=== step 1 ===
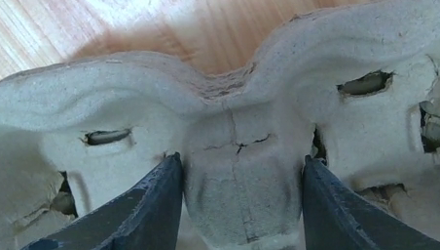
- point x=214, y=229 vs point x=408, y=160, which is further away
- Point x=408, y=160, I'd say.
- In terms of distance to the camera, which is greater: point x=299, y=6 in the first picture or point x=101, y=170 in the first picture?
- It's point x=299, y=6 in the first picture.
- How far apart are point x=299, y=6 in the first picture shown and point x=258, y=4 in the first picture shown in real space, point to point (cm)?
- My estimate is 2.0 centimeters.
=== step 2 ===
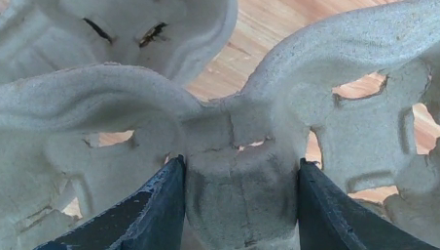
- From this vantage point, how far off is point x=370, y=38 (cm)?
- 12.2 centimeters.
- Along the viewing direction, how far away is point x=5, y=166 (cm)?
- It's about 15.0 centimeters away.
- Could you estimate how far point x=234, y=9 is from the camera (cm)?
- 23.9 centimeters from the camera.
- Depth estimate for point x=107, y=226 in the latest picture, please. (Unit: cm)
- About 8.8 centimeters from the camera.
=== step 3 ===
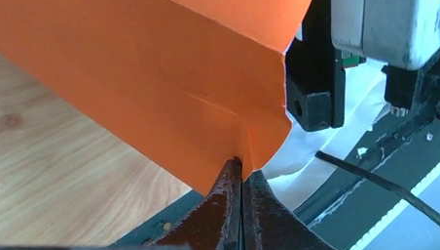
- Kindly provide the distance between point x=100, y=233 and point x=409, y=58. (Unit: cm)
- approx 28.4 centimeters
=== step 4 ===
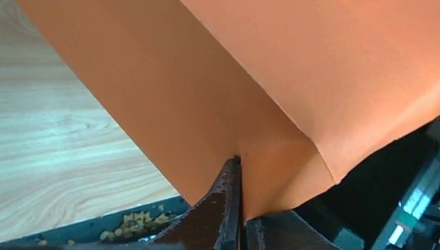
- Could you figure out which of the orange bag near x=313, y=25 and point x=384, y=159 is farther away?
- Point x=384, y=159 is further away.
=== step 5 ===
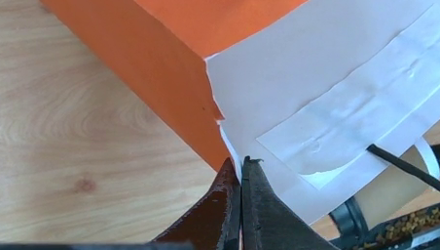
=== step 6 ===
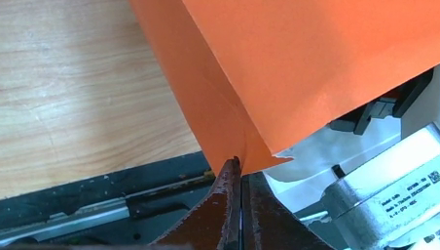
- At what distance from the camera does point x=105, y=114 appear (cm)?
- Maybe 34.0 centimeters.
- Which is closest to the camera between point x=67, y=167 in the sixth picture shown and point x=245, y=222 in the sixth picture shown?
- Point x=245, y=222 in the sixth picture shown sits closer.
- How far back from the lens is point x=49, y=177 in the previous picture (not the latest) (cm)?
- Point x=49, y=177 in the previous picture (not the latest) sits about 33.9 centimeters away.
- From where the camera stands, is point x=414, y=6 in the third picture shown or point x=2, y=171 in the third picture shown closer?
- Point x=414, y=6 in the third picture shown sits closer.
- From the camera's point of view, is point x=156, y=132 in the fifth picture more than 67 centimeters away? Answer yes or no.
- no
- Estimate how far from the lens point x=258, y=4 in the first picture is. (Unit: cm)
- It's 19.7 centimeters away.
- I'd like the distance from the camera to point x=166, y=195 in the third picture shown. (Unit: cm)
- Maybe 34.8 centimeters.
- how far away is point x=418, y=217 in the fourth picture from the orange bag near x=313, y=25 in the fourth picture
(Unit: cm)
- Just about 7.3 centimeters.
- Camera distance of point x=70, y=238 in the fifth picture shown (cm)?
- Close to 35.0 centimeters.
